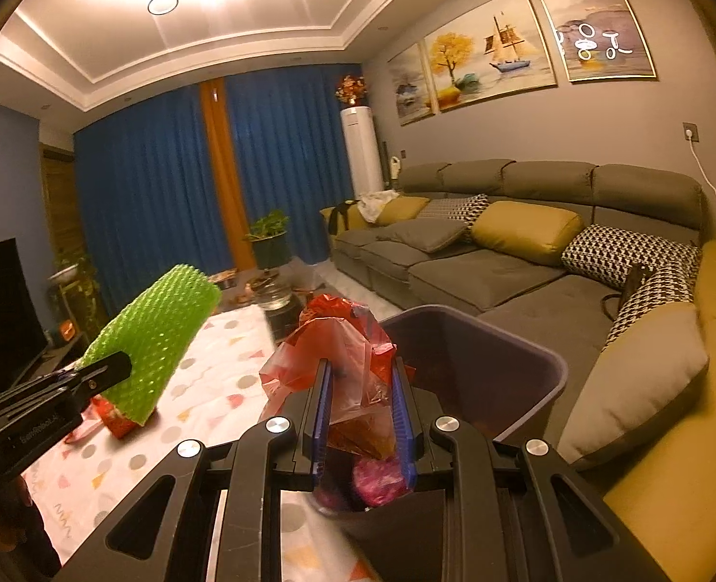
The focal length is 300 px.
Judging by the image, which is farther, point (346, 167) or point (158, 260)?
point (346, 167)

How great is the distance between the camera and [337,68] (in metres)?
2.948

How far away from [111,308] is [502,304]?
376.0cm

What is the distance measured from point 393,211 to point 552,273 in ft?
5.049

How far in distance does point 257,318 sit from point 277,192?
2.865 meters

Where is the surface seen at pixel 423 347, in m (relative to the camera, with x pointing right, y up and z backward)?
(0.088, -0.076, -0.390)

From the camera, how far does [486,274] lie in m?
1.277

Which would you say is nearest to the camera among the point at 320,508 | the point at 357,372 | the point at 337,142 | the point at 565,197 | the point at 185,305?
the point at 357,372

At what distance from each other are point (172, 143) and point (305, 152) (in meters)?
1.561

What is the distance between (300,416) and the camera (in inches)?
3.27

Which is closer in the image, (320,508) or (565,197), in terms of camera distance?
(320,508)

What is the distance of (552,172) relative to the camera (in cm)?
133.6

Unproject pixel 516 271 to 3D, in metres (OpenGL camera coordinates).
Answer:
(0.748, 0.093, -1.264)

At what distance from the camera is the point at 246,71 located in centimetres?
257.0

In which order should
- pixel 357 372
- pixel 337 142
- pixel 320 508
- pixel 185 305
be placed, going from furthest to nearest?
pixel 337 142 → pixel 185 305 → pixel 320 508 → pixel 357 372

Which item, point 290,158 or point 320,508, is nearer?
point 320,508

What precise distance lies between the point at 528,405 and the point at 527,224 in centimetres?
138.2

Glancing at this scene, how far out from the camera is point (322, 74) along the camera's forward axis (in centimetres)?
291.7

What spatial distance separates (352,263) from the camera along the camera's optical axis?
8.055ft

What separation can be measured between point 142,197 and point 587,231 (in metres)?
3.791

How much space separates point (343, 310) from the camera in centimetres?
13.4

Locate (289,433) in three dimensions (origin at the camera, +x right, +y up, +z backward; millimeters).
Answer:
(-19, -39, -73)

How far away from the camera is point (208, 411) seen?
1.106 ft
